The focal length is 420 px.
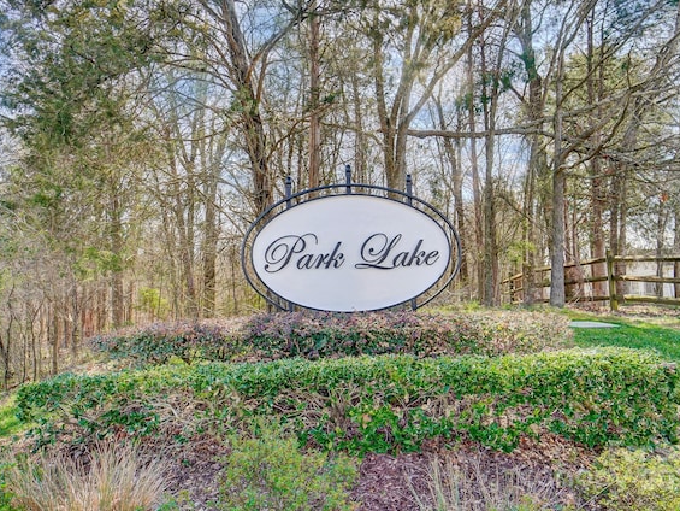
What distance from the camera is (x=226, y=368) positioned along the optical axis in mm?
3128

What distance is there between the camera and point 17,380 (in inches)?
286

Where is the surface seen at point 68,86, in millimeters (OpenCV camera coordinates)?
(-3280, -2041, 5173)

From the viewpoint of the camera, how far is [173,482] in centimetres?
271

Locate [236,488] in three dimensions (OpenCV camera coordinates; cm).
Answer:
(-50, 113, 206)

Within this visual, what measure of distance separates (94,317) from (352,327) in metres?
9.81

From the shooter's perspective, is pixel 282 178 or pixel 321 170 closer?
pixel 282 178

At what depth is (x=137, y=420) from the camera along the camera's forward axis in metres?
2.92

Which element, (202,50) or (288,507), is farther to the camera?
(202,50)

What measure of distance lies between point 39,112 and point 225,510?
18.2 feet

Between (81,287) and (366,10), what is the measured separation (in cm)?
665

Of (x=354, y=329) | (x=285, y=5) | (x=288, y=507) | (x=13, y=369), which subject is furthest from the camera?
(x=13, y=369)

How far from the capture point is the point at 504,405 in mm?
2740

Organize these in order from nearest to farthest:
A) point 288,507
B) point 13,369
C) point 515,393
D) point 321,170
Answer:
point 288,507 < point 515,393 < point 13,369 < point 321,170

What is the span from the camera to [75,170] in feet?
20.5

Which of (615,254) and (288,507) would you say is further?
(615,254)

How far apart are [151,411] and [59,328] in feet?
18.0

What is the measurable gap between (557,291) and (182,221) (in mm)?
8050

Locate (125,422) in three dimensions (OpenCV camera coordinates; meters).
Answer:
(-1.47, 1.15, 2.94)

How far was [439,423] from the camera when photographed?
277 centimetres

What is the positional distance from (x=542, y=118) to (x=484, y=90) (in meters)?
1.30

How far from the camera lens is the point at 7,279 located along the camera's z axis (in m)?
6.32

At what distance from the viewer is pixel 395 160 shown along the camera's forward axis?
26.2 ft
